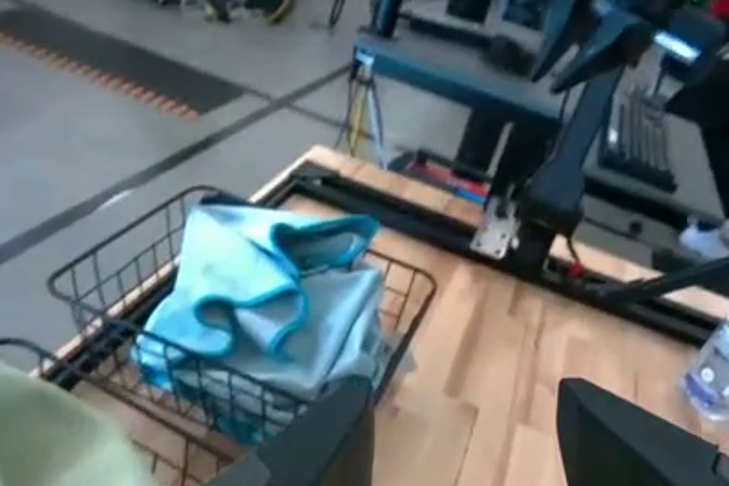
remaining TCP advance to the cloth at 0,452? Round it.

8 inches

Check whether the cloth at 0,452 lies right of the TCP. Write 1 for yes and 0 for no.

0

